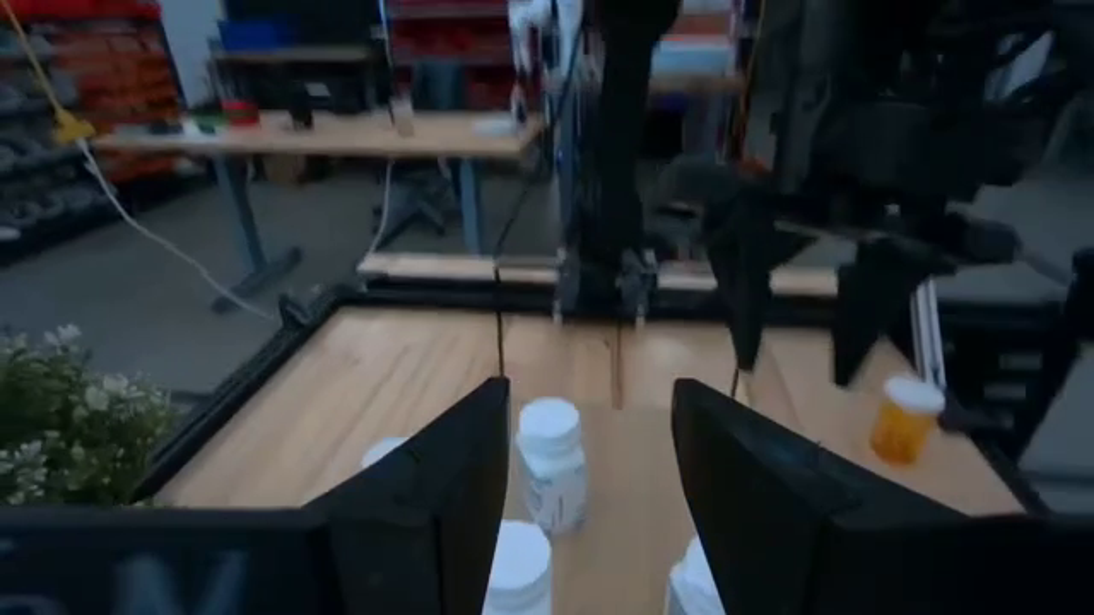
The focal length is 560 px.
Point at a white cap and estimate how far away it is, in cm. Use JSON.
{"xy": [913, 393], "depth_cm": 47.5}
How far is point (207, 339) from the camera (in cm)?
241.9
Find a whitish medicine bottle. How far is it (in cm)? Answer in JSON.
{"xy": [549, 433], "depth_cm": 34.9}
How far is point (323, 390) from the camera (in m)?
0.608
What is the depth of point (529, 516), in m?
0.399
